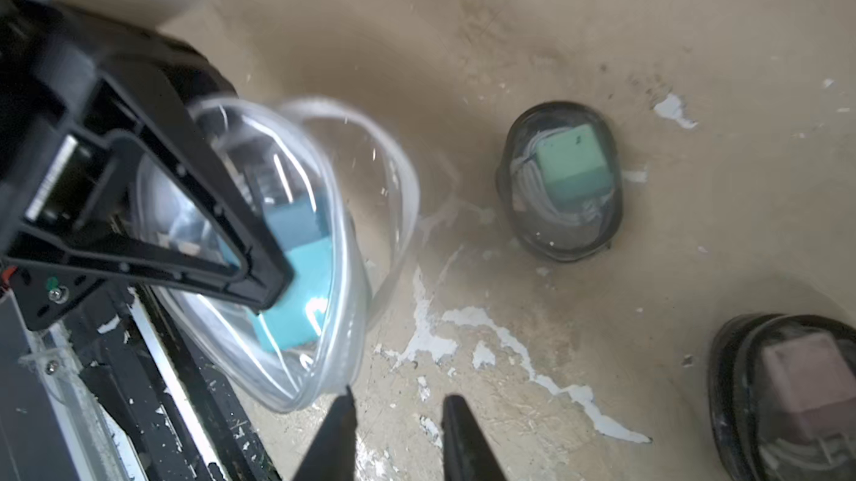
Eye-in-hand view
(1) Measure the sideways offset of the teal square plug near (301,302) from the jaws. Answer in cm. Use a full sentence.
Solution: Relative to the jaws, the side-to-side position of the teal square plug near (301,302) is 3cm to the left.
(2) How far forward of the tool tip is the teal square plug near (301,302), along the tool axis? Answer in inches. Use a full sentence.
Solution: In the pointing direction, the distance still to close between the jaws and the teal square plug near (301,302) is 2in.
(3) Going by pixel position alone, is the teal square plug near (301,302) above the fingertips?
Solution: Yes.
